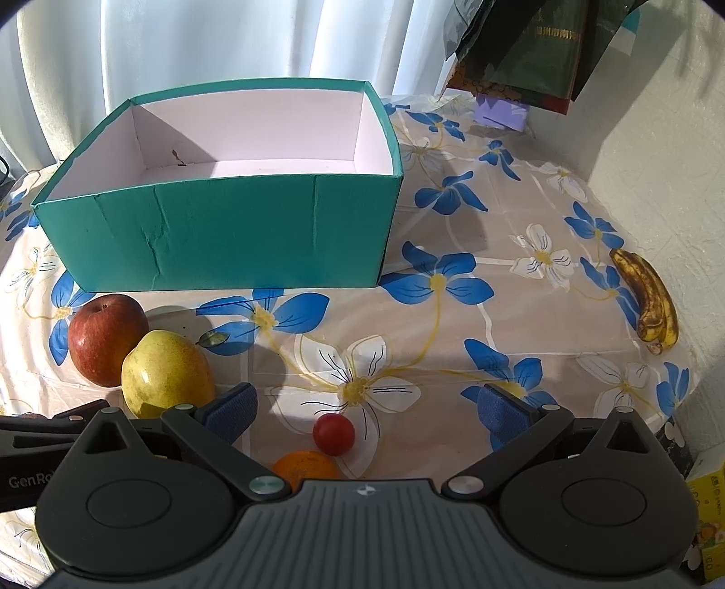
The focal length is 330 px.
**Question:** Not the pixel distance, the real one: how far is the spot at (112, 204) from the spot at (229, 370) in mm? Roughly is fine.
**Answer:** About 144 millimetres, straight-line.

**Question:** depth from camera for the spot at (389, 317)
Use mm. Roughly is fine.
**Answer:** The depth is 268 millimetres.

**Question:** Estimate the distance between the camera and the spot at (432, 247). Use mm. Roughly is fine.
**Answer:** It's roughly 321 millimetres from the lens.

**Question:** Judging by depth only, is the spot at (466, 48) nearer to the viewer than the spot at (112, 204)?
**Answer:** No.

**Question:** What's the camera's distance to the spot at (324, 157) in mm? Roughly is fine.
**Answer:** 387 millimetres from the camera.

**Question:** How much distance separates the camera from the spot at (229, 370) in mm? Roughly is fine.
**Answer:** It's 224 millimetres away.

